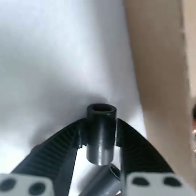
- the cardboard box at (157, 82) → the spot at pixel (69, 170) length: 7 centimeters
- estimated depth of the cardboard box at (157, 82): 11 centimeters
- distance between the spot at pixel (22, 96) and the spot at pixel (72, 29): 5 centimeters
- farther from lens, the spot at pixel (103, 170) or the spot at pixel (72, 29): the spot at pixel (103, 170)
